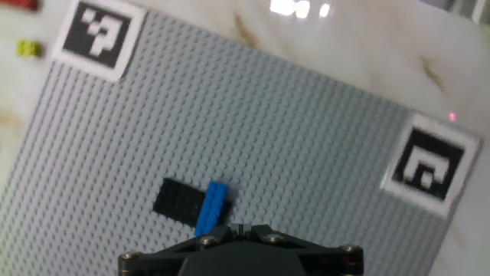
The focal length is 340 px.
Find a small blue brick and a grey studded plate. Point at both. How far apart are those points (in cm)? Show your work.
Small blue brick: at (217, 188), depth ≈ 29.7 cm
Grey studded plate: at (217, 113), depth ≈ 30.7 cm
Difference across the image ≈ 6.5 cm
Depth difference = 30.7 − 29.7 = 1.0 cm
Straight-line distance = √(difference across the image² + depth difference²) = √(6.5² + 1.0²) = 6.6 cm
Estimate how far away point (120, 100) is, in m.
0.31
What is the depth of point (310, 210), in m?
0.31
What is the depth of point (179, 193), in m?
0.31
